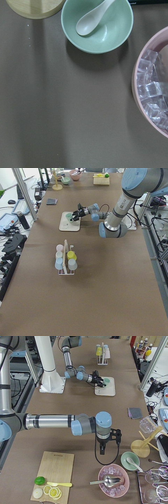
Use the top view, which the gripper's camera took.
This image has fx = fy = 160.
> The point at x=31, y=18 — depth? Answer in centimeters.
Approximately 35.6cm
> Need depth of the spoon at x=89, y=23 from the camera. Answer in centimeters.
Approximately 34.2cm
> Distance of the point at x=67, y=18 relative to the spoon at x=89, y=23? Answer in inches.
Approximately 2.0in
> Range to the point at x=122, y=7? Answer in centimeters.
Approximately 32.0cm
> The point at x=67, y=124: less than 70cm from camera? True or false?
True
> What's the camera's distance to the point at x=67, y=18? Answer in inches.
Approximately 12.5in
